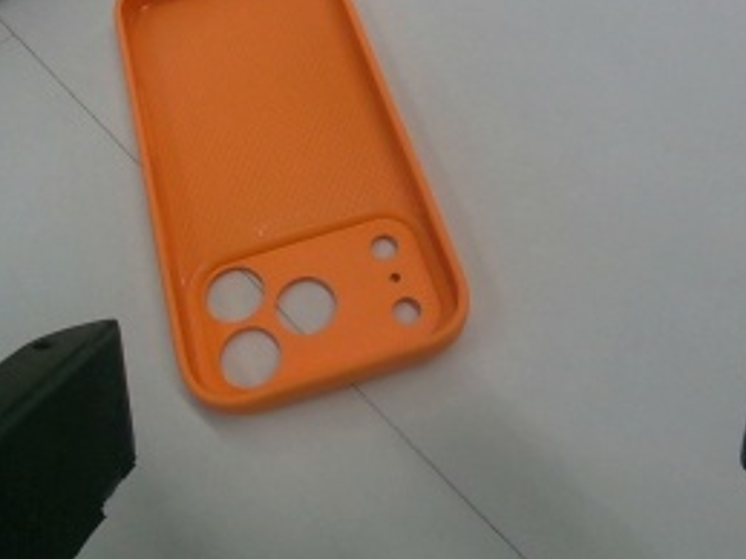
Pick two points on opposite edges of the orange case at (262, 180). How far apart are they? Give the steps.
Actual size ≈ 7.7 cm
Edge pixels: (151, 201), (411, 152)
Apparent size = sqrt((411 - 151)^2 + (201 - 152)^2) = 265 px
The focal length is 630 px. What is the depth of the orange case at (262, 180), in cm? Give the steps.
Distance from the camera = focal length * actual size / apparent size = 630 * 7.7 / 265 = 18.3 cm
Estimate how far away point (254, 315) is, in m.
0.170
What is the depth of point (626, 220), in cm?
17.7
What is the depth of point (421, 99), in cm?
19.5
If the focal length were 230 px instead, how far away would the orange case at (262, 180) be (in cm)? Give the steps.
Distance from the camera = focal length * actual size / apparent size = 230 * 7.7 / 265 = 6.7 cm
